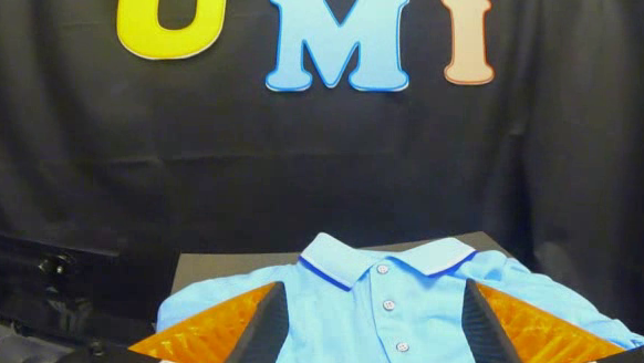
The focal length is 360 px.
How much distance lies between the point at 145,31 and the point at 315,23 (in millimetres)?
429

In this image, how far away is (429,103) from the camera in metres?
0.904

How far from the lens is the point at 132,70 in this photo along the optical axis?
754 millimetres

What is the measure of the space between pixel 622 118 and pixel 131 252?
4.428 ft

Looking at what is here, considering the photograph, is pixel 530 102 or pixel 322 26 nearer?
pixel 322 26

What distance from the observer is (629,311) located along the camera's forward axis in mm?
664

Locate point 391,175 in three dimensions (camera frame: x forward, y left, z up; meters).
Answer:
(0.953, -0.183, 0.017)

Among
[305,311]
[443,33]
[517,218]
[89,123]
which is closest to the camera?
[305,311]

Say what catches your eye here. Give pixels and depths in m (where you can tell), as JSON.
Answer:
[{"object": "washing machine", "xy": [44, 288]}, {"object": "worktop", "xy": [221, 268], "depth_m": 0.355}]

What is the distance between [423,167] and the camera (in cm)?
96.2

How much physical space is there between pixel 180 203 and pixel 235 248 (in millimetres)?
197

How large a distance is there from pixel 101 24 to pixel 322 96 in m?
0.617

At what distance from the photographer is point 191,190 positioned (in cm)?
87.5

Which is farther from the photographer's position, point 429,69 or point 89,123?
point 429,69

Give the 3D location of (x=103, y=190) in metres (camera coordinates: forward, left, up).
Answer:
(0.807, 0.564, -0.042)

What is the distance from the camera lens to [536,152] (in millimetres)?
909

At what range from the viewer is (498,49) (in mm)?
879

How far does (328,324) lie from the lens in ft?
0.846
